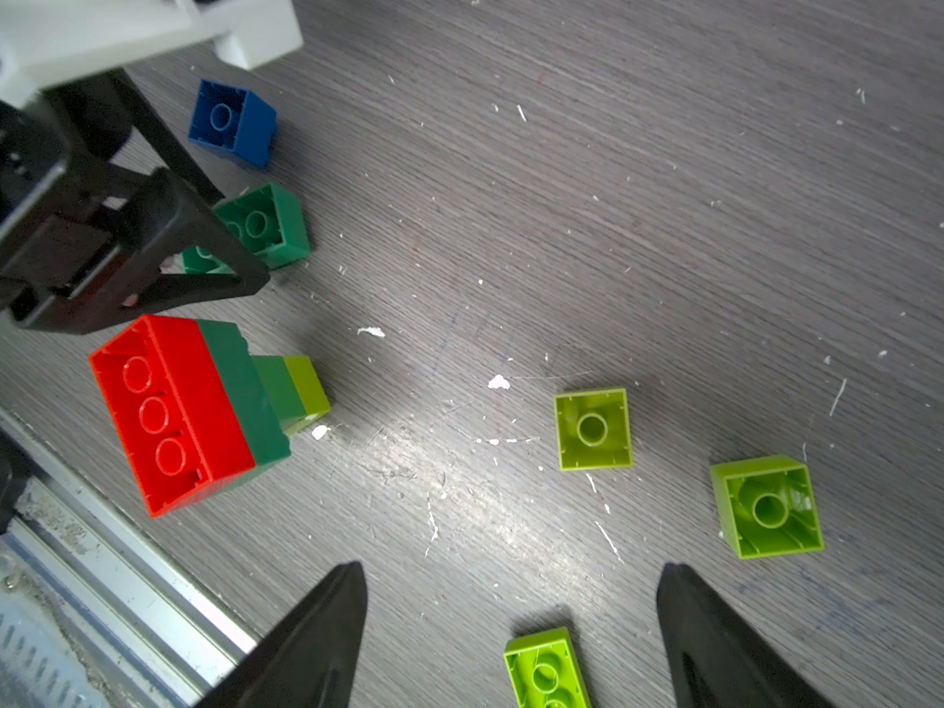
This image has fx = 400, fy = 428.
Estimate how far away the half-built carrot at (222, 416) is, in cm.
15.0
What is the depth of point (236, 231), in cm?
21.3
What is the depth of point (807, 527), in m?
0.157
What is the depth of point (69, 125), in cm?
12.3
